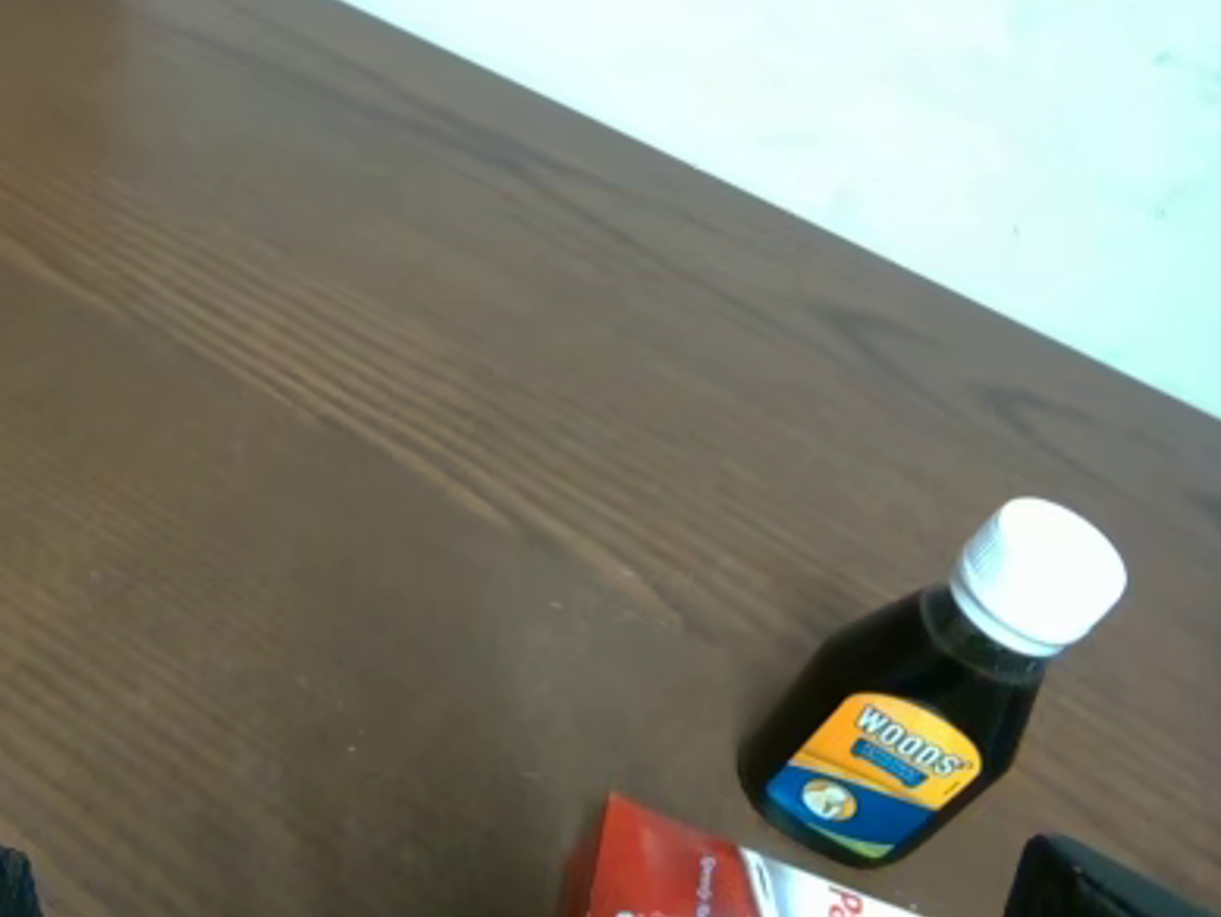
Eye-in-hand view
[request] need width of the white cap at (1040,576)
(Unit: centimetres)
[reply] 3.1
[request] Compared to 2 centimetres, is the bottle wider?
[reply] yes
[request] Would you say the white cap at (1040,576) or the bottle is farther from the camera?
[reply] bottle
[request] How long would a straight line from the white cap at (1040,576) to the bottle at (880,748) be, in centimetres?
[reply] 6.1
